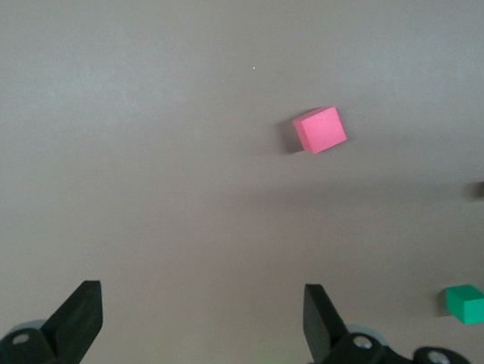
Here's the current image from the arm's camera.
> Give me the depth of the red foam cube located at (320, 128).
0.558 m.
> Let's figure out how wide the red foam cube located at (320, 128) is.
0.072 m.
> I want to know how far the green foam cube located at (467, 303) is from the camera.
0.637 m.
